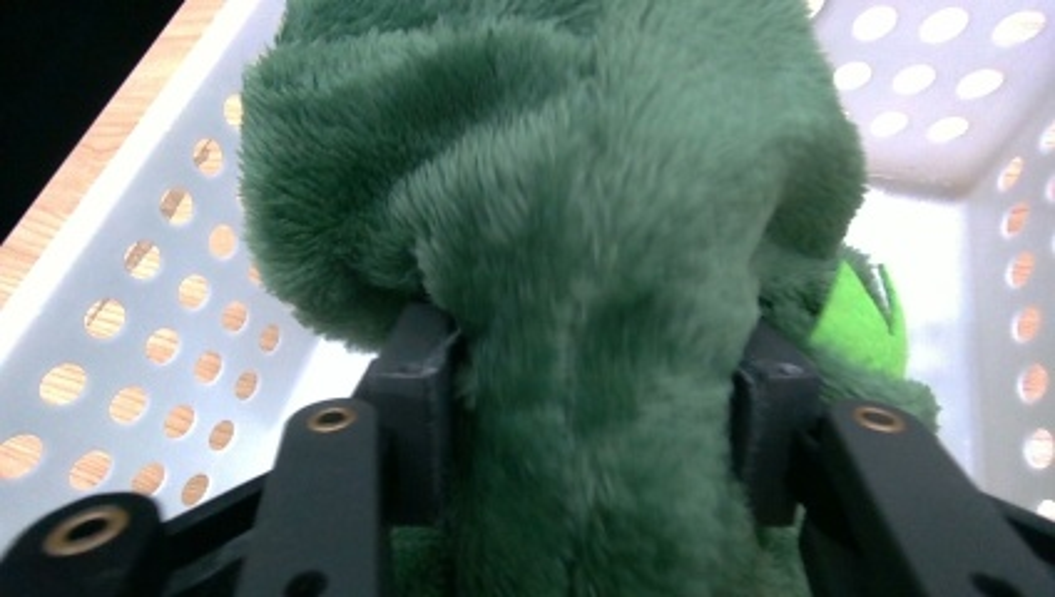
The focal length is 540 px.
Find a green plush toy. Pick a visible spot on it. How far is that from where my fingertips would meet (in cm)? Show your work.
Where the fingertips would meet: pixel (569, 329), depth: about 11.2 cm
Green plush toy: pixel (585, 249), depth: about 7.0 cm
Ahead = object depth - fingertip depth = 7.0 - 11.2 = -4.2 cm
Right of the fingertips: about -0.1 cm
Down from the fingertips: about -1.3 cm
Distance = sqrt(ahead^2 + right^2 + down^2) = sqrt((-4.2)^2 + (-0.1)^2 + (-1.3)^2) = 4.4 cm
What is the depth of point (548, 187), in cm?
7.1
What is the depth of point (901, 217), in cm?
16.4
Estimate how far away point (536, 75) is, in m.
0.073
